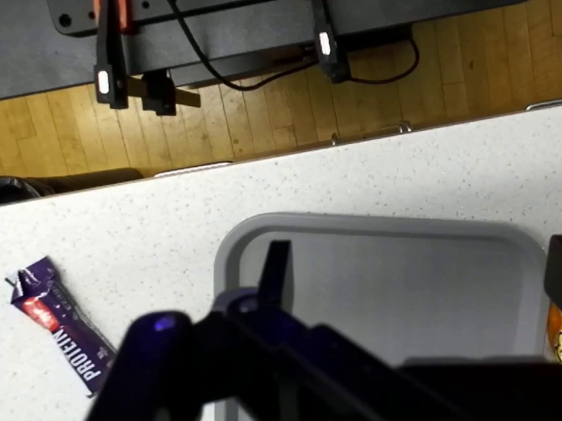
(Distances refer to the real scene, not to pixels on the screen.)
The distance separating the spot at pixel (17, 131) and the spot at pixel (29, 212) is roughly 1.091 m.
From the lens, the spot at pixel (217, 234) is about 0.450 m away.
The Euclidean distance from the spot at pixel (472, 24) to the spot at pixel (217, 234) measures 1.055 m.
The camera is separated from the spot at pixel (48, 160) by 1.418 m.
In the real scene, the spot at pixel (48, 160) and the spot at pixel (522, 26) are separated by 1.351 m, point to point.
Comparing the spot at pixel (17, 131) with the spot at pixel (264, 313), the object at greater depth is the spot at pixel (17, 131).
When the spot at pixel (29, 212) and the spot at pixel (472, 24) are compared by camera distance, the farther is the spot at pixel (472, 24).
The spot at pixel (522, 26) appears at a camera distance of 1.170 m.
